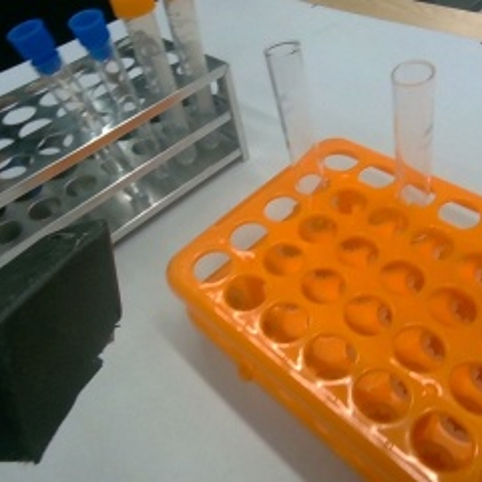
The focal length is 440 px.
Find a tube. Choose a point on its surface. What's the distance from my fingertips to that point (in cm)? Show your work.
Where the fingertips would meet: at (319, 266), depth ≈ 11.2 cm
Tube: at (414, 75), depth ≈ 15.4 cm
Forward = object depth - fingertip depth = 15.4 - 11.2 = 4.2 cm
Right of the fingertips ≈ 3.7 cm
Down from the fingertips ≈ -6.5 cm
Distance = √(forward² + right² + down²) = √(4.2² + 3.7² + (-6.5)²) = 8.6 cm
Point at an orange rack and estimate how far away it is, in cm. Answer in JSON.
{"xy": [346, 286], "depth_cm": 17.6}
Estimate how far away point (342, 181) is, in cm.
21.8
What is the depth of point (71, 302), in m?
0.07
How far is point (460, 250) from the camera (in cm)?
18.0
